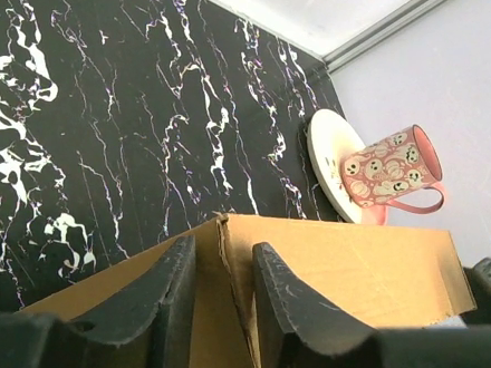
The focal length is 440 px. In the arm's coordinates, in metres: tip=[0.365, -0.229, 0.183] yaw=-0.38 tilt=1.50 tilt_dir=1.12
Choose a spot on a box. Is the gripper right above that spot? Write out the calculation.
Box: pixel (394, 277)
Where the gripper would land: (225, 251)
Offset right in the image ≈ 0.118 m
Offset up in the image ≈ 0.026 m, after correcting for the viewing angle (in raw pixels, the point is below the landing spot)
Image right, in the arm's axes = (cos(yaw), sin(yaw)) = (cos(-0.38), sin(-0.38)) = (0.929, -0.371)
Image up, in the arm's axes = (-sin(yaw), cos(yaw)) = (0.371, 0.929)
Move = offset right · image right + offset up · image up = 0.118 · (0.929, -0.371) + 0.026 · (0.371, 0.929) = (0.119, -0.020) m
New position = tip + move = (0.365, -0.229) + (0.119, -0.020) = (0.484, -0.249) m
Distance to move = √(0.119² + (-0.020)²) = 0.121 m
Lined up (within 0.02 m)? 0.121 ≥ 0.02, so no
